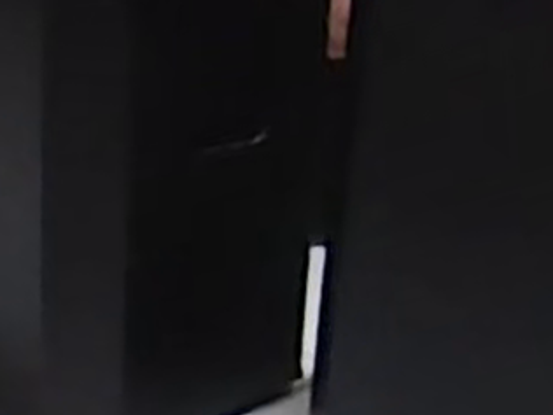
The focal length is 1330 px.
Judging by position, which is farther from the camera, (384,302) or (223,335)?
(223,335)

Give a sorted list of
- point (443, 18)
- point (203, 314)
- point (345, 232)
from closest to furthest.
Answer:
point (443, 18) → point (345, 232) → point (203, 314)

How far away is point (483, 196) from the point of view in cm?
113.3

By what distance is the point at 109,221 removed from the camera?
124.4 centimetres

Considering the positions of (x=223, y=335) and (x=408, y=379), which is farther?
(x=223, y=335)

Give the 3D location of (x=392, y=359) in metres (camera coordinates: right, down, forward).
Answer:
(0.106, 0.139, 1.208)

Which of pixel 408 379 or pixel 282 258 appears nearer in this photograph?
pixel 408 379

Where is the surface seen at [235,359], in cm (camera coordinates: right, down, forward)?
(-4.3, 15.9, 139.2)

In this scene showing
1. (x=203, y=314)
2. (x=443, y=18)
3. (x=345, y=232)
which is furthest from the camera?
(x=203, y=314)

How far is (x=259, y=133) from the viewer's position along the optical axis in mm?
1299

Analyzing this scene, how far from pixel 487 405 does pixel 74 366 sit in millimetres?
398

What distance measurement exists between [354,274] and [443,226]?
0.105m

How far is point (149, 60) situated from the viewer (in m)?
1.204

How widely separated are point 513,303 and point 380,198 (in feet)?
0.493

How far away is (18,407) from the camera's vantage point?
1.321 metres

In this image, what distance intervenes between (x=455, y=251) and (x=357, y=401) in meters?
0.185

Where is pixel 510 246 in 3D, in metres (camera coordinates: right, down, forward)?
(0.200, 0.033, 1.128)

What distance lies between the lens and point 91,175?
1224 mm

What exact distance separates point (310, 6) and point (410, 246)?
27.1 centimetres

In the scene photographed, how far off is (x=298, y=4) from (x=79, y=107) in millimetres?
237

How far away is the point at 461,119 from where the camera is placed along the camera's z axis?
1.119m

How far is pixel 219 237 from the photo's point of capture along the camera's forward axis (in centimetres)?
131.6

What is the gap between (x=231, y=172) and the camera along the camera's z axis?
4.253 ft
